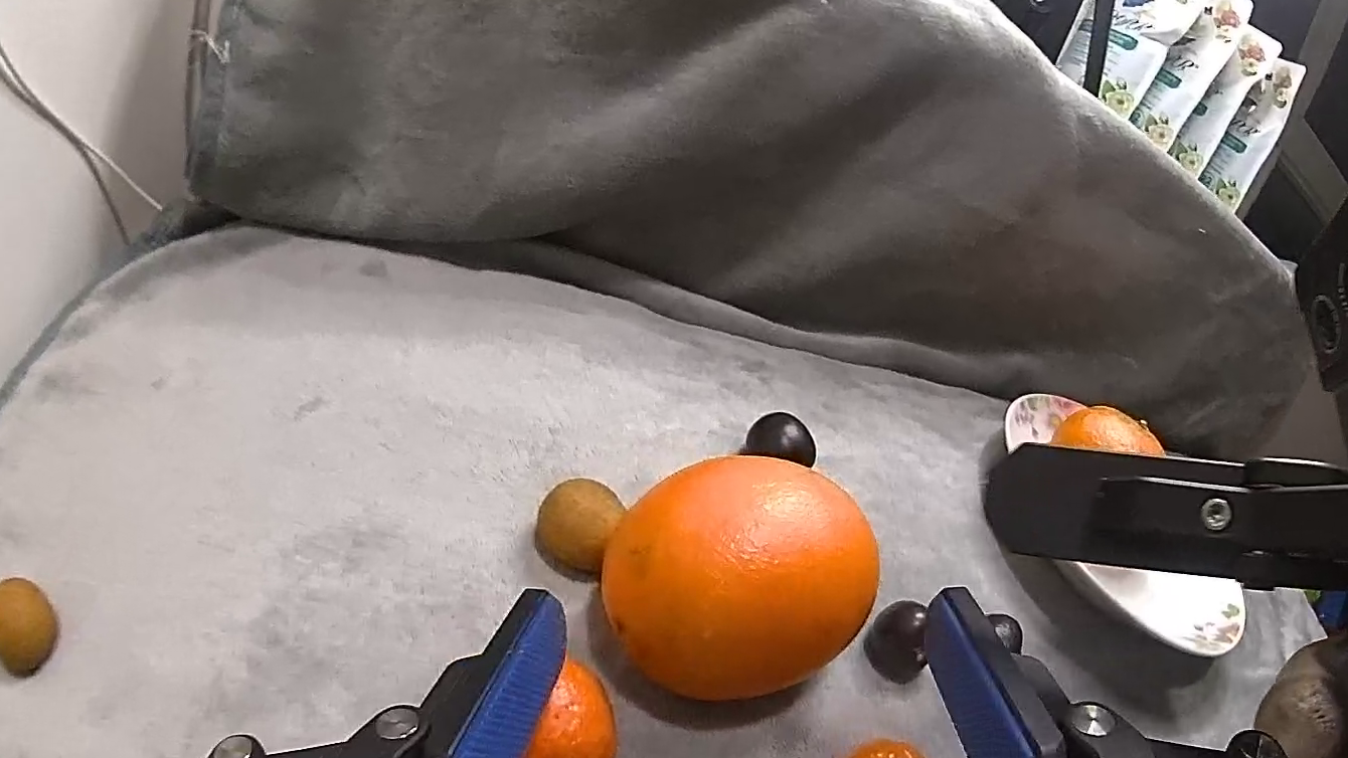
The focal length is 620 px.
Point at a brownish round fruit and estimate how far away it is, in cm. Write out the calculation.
Pixel: (578, 518)
Endpoints: (559, 563), (594, 481)
Span in pixels = √((594 − 559)² + (563 − 481)²) = 89 px
Actual span ≈ 2.6 cm
Distance from the camera = focal length × actual span ÷ span in pixels = 620 × 2.6 ÷ 89 = 18.1 cm
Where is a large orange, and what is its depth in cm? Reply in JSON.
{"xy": [740, 572], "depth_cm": 13.7}
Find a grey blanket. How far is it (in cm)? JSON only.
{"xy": [735, 114], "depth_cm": 24.0}
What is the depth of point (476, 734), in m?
0.074
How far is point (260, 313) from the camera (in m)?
0.193
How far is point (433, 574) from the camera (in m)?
0.157
